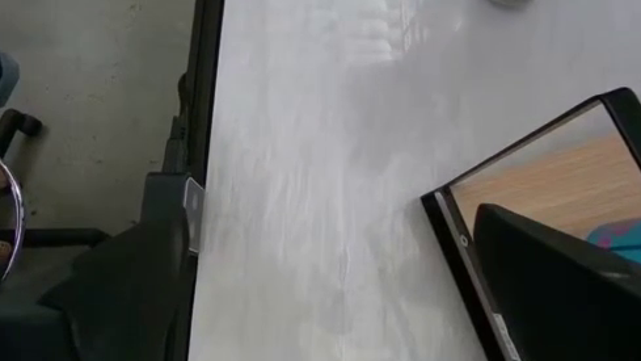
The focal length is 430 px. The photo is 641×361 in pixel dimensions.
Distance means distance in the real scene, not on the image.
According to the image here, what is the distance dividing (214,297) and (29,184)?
39.47 inches

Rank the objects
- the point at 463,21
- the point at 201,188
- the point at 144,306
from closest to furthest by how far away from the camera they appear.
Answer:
the point at 144,306 < the point at 201,188 < the point at 463,21

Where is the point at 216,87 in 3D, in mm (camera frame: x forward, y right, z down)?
(318, -80, -72)

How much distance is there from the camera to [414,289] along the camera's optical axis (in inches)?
11.83

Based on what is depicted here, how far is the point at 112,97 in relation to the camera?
110.7cm

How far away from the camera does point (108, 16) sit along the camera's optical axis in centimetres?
115.9

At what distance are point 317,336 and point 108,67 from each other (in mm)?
1108

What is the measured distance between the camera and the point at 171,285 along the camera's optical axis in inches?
3.70

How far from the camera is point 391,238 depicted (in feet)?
1.007

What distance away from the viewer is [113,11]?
3.818 ft

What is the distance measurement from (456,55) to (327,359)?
0.827ft

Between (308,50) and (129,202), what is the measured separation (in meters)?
0.873

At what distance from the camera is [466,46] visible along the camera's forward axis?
1.155 feet

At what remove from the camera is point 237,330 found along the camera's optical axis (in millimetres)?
279

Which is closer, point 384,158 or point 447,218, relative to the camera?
point 447,218

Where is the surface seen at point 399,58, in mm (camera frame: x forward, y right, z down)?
(342, 63, -99)

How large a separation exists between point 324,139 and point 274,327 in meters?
0.137

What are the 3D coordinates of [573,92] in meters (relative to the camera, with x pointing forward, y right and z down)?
(0.352, 0.204, -0.071)

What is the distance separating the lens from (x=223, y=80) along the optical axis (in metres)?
0.320

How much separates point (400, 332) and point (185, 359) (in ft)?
0.467

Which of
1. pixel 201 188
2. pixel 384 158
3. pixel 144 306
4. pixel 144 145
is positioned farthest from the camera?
pixel 144 145

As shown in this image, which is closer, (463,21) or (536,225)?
(536,225)
